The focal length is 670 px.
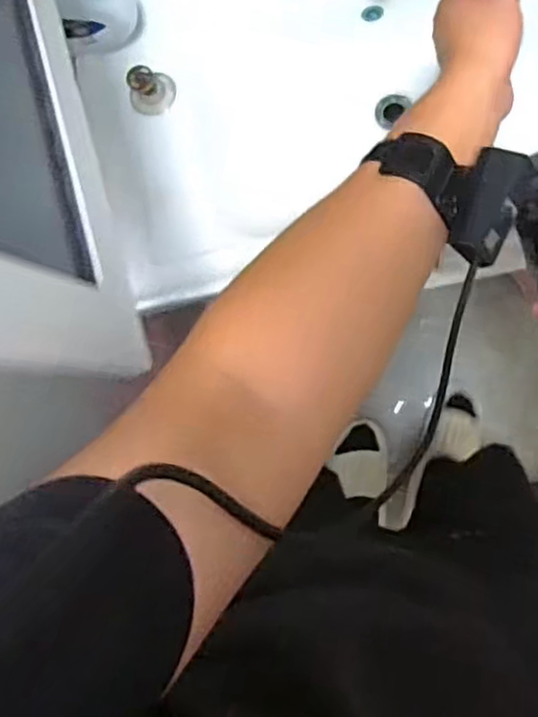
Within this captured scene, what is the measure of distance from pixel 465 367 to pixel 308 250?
1.166 m

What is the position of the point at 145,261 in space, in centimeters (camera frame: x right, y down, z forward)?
(-15.3, -13.0, 87.2)

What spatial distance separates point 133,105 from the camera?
33.87 inches

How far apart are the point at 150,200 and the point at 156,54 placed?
0.199 m

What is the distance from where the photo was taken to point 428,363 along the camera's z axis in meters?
1.460

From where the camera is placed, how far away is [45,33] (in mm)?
484

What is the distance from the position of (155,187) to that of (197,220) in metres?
0.073

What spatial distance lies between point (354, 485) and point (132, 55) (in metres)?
0.986

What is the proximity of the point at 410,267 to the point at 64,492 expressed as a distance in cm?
21.4

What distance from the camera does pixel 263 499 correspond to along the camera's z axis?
0.987ft

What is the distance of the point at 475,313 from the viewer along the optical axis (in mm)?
1409

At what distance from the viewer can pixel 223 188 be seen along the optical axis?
3.076 ft

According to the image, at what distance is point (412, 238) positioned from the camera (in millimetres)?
380

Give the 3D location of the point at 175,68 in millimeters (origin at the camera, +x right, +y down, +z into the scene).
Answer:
(-130, -395, 872)

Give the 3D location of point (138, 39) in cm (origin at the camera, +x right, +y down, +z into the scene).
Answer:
(-17.8, -42.4, 85.0)

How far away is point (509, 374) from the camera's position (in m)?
1.436

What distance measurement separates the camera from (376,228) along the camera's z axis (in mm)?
370
